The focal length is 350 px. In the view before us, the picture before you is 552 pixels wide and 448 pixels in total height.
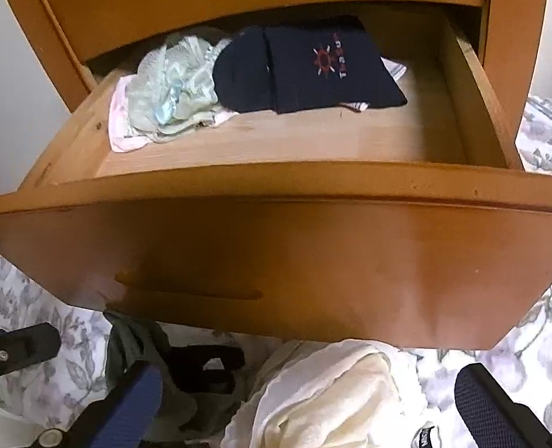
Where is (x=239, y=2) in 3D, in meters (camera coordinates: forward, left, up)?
(0.243, 0.032, 0.180)

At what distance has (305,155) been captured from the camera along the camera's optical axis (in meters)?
0.276

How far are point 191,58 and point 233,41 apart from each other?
0.043m

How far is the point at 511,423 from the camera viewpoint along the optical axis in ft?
0.210

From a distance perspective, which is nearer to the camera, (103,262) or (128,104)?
(103,262)

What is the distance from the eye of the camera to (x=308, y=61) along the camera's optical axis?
0.949 ft

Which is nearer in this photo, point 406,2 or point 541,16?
point 541,16

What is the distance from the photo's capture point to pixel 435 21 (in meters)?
0.296

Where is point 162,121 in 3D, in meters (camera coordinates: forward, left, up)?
(0.306, 0.105, 0.096)

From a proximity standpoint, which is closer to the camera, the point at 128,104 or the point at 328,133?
the point at 328,133

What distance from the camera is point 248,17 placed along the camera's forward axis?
0.309 m

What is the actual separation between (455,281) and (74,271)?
9.29 inches

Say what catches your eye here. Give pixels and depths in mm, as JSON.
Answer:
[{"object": "navy cloth", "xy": [316, 69], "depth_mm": 291}, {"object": "pale green cloth", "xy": [167, 91], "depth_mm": 298}, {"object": "wooden drawer", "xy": [299, 258], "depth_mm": 146}, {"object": "cream cloth", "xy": [316, 441], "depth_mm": 157}]

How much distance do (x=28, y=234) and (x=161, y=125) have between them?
16.5cm

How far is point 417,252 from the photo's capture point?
12.6cm

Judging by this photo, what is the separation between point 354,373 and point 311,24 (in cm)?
28.1

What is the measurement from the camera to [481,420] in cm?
7.9

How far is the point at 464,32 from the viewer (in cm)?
24.6
